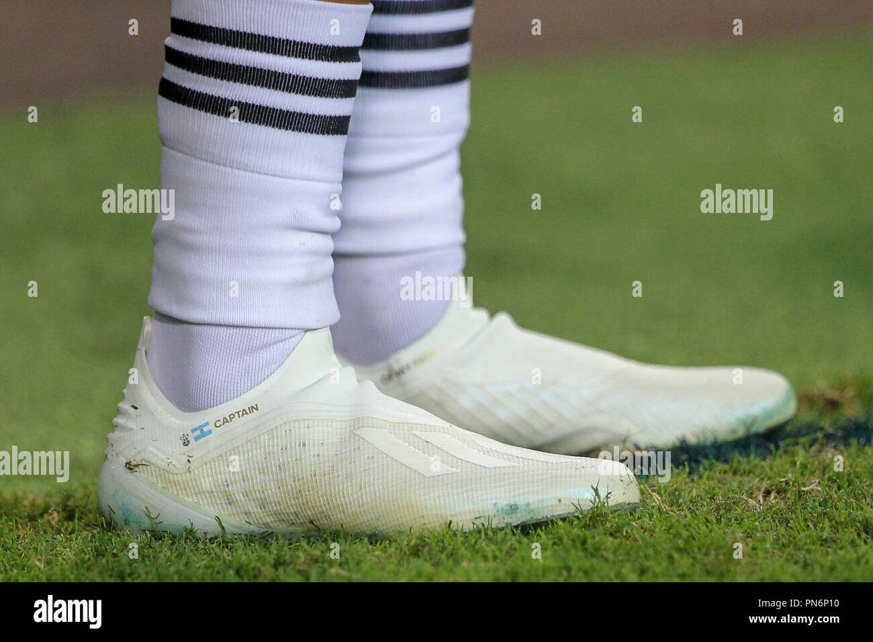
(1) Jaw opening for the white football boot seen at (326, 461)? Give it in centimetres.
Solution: 10.7 cm
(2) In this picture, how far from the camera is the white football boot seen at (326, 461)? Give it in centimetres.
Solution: 79.9 cm
